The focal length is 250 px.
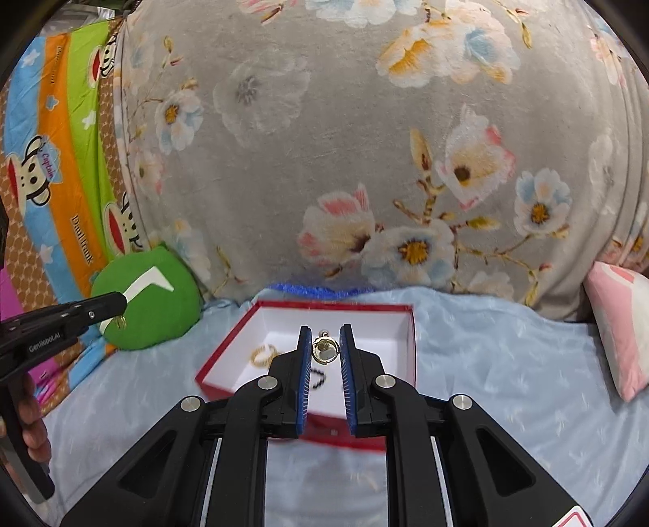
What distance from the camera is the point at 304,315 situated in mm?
520

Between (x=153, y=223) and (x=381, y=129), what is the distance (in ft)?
2.244

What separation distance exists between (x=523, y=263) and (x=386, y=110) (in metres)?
0.448

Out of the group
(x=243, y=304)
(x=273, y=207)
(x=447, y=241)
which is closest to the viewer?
(x=447, y=241)

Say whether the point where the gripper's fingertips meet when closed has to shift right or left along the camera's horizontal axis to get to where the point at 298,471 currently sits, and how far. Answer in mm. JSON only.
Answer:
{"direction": "left", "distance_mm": 39}

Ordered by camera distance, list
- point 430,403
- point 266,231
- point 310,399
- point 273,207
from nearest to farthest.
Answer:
1. point 430,403
2. point 310,399
3. point 273,207
4. point 266,231

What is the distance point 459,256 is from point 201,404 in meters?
0.561

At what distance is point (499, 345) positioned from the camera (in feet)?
1.315

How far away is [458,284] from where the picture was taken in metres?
0.547

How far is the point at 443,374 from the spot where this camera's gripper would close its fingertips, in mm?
376

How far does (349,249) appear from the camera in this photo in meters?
0.556

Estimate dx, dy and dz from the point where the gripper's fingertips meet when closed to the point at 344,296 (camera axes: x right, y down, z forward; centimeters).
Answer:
(4.2, 2.3, 48.5)

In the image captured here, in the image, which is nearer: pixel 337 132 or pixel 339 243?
pixel 337 132

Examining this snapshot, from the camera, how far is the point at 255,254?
0.612 metres

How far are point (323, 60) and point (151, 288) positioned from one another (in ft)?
2.250

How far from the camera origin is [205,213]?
56.4 cm

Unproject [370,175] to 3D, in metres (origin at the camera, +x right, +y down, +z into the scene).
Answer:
(0.084, -0.184, 0.449)

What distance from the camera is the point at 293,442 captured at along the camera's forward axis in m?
0.314

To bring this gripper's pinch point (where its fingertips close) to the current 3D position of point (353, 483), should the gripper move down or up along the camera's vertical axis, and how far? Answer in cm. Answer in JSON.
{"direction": "down", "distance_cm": 24.0}

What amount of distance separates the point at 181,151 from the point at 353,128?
16.04 inches

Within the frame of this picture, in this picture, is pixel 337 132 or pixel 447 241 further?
pixel 447 241

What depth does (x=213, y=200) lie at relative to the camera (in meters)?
0.540

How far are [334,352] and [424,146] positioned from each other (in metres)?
0.421

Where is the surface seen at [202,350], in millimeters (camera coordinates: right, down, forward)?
(-289, 182, 516)

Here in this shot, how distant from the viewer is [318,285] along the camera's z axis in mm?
635

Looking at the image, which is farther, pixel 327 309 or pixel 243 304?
pixel 243 304

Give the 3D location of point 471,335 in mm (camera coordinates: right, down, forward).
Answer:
(288, 126, 428)
